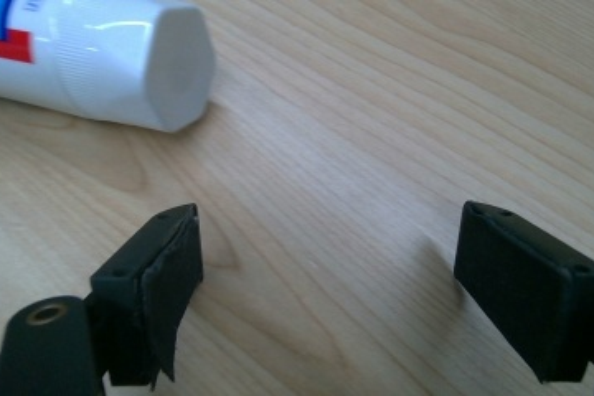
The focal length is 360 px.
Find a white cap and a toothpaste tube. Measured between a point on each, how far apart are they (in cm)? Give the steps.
White cap: pixel (134, 50), depth: about 8.9 cm
Toothpaste tube: pixel (98, 60), depth: about 9.1 cm
Difference in the image plane: about 1.0 cm
Depth difference = 9.1 - 8.9 = 0.2 cm
Straight-line distance = sqrt(difference in the image plane^2 + depth difference^2) = sqrt(1.0^2 + 0.2^2) = 1.0 cm
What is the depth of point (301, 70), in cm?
13.6
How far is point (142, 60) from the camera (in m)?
0.089
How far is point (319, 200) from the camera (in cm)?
11.8
